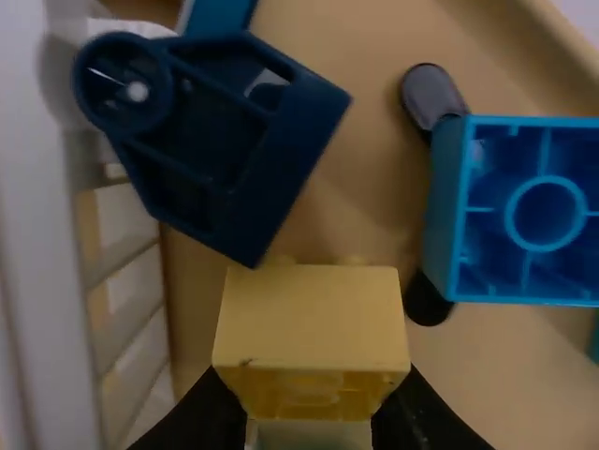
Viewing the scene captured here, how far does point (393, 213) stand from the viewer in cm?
9.4

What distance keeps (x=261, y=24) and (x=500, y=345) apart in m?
0.10

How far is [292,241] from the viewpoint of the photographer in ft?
0.32

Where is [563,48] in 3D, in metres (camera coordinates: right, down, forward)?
(0.058, -0.041, 0.082)

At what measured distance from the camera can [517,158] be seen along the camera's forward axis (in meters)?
0.07

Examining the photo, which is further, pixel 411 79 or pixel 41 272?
pixel 411 79

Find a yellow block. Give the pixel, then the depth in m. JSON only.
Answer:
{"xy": [310, 319], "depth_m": 0.067}

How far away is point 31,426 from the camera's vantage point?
63mm

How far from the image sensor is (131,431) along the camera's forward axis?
0.08m

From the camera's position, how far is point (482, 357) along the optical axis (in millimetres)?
103

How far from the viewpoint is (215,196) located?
6.1 cm

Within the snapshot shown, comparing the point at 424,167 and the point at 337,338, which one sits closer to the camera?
the point at 337,338

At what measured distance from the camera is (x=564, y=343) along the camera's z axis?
10.1 centimetres

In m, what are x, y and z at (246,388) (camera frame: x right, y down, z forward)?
(-0.011, 0.030, 0.068)

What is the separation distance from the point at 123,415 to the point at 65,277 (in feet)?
0.12

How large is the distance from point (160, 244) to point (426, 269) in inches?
2.69

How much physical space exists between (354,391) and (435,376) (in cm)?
4.8

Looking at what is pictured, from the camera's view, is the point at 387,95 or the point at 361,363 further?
the point at 387,95
